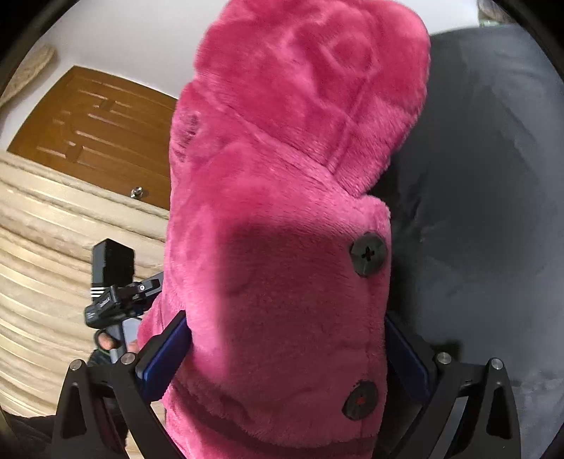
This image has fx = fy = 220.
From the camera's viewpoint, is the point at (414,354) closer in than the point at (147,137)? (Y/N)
Y
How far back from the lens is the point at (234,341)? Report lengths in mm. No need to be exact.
around 75 millimeters
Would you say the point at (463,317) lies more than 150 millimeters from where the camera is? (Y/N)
N
